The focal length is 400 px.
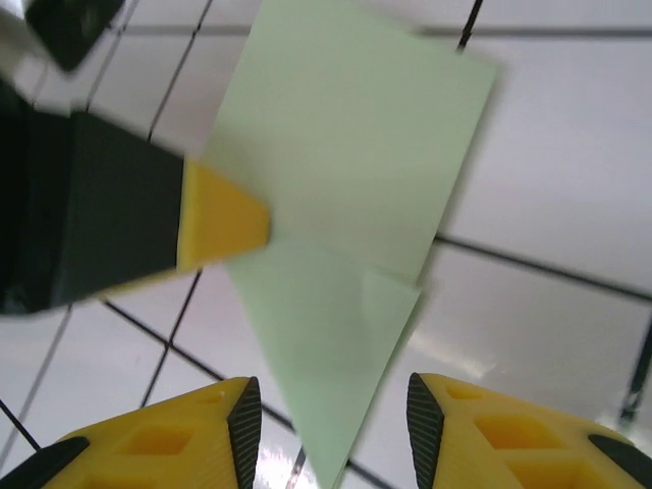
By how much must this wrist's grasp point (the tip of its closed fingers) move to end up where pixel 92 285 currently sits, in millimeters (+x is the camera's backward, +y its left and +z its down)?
(-19, 68, -24)

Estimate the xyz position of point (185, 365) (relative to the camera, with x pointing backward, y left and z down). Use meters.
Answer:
(-0.216, 0.075, 0.063)

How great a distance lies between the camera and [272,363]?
19.1 centimetres

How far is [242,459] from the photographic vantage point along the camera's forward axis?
0.274ft

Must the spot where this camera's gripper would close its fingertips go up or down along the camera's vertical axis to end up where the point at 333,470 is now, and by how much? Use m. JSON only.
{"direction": "down", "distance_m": 0.057}

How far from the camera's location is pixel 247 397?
85 mm

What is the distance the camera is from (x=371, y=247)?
18.1cm

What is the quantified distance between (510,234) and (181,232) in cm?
12.2

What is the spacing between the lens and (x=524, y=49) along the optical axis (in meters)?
0.175

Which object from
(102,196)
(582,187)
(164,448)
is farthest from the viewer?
(582,187)

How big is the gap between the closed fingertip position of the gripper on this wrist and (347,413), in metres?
0.078

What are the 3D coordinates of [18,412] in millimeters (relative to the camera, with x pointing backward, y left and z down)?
(-271, 208, 111)

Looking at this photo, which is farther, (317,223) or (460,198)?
(317,223)

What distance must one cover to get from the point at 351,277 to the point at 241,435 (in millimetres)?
107

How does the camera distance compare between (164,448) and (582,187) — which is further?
(582,187)

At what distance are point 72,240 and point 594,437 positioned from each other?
0.127 meters

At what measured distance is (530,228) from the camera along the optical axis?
15.6 centimetres

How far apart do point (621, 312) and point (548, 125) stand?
0.077 meters

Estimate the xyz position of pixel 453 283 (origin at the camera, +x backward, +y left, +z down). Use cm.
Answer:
(-16.3, -5.2, 1.4)

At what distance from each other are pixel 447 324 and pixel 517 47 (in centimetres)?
12.6

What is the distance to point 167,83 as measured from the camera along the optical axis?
291 millimetres

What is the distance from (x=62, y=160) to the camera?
0.116 metres

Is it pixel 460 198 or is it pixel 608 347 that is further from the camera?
pixel 460 198

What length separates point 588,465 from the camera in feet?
0.182

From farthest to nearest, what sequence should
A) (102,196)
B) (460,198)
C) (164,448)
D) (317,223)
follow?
(317,223) → (460,198) → (102,196) → (164,448)

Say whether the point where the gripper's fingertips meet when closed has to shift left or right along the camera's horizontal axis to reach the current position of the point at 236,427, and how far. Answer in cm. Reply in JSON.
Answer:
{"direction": "left", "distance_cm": 1.9}

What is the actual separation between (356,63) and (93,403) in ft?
0.804
